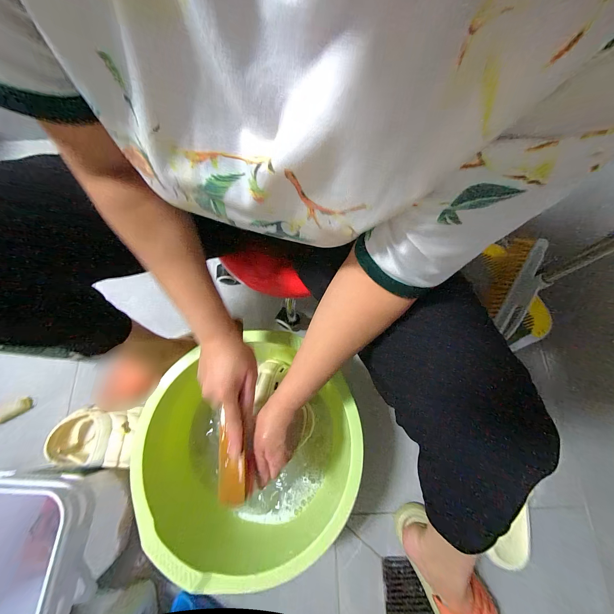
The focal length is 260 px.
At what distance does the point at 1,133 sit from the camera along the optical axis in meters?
0.884

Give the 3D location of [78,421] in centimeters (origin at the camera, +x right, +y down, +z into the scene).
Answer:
(-48.9, 24.6, 55.7)

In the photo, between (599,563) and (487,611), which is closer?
(487,611)

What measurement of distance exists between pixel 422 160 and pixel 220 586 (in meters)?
0.556

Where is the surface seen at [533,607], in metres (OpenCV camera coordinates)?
(0.505, 0.670, 0.578)

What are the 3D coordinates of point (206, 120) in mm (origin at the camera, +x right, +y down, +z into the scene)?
(-64, -118, 165)

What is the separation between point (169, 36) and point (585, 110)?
0.187m

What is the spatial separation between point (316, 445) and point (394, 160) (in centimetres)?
54.9

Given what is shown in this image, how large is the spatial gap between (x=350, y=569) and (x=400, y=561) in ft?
0.332

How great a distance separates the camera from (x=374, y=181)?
148 mm

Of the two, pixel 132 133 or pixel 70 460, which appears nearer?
pixel 132 133

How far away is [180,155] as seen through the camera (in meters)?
0.186

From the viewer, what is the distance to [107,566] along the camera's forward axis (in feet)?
1.541

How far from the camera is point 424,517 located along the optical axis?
1.601 ft

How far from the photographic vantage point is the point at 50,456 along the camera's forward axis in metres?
0.493

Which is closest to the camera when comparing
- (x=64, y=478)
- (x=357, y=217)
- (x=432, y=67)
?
(x=432, y=67)

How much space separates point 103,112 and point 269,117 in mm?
119

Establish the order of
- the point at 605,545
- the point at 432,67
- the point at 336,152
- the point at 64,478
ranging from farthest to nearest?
the point at 605,545, the point at 64,478, the point at 336,152, the point at 432,67

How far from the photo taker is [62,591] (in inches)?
14.57

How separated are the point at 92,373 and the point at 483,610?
0.934 metres

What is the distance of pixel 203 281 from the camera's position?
1.053 feet

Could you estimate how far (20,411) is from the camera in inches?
23.71

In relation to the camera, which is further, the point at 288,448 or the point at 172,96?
the point at 288,448
